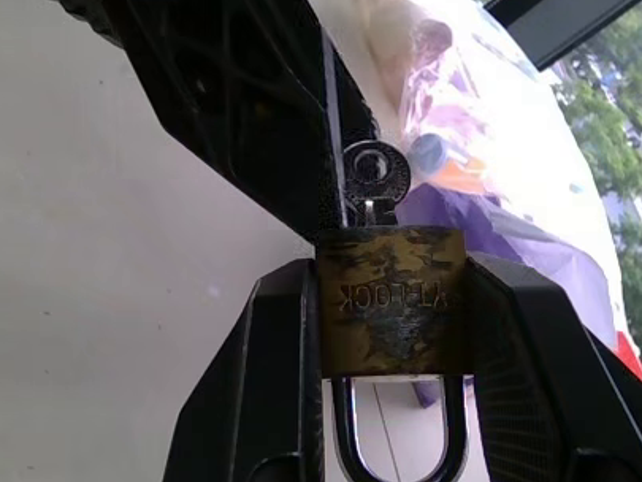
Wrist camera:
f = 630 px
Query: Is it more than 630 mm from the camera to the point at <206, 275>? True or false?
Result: False.
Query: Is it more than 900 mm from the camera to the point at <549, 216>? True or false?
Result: False.
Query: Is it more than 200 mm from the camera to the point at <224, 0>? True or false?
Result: False.
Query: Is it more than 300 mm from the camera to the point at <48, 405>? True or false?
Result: False.
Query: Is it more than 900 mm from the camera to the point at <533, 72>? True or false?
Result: False.
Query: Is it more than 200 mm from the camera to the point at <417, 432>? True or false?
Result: True.
